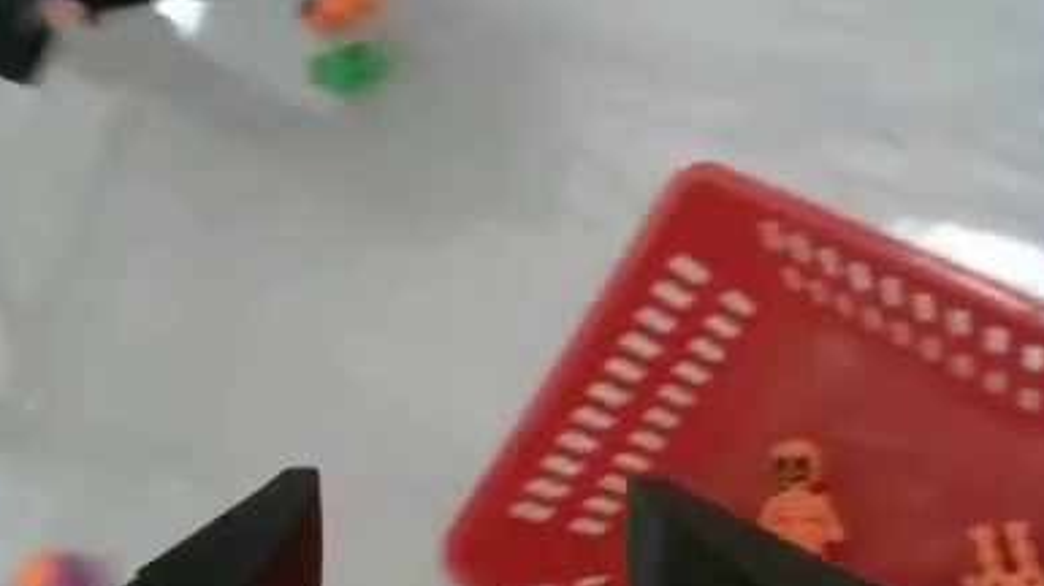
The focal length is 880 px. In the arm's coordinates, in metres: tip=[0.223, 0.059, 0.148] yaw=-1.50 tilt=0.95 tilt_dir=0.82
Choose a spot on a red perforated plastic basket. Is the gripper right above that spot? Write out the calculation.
Red perforated plastic basket: at (608, 435)
Where the gripper would land: (857, 559)
Offset right in the image: about -0.038 m
Offset up in the image: about 0.029 m
Image right, in the arm's axes = (cos(yaw), sin(yaw)) = (cos(-1.50), sin(-1.50)) = (0.071, -0.997)
Image up, in the arm's axes = (-sin(yaw), cos(yaw)) = (0.997, 0.071)
Move = offset right * image right + offset up * image up = -0.038 * (0.071, -0.997) + 0.029 * (0.997, 0.071) = (0.026, 0.040) m
New position = tip + move = (0.223, 0.059) + (0.026, 0.040) = (0.249, 0.099) m
Distance to move = sqrt(0.026^2 + 0.040^2) = 0.048 m
Lined up (within 0.02 m)? 0.048 >= 0.02, so no
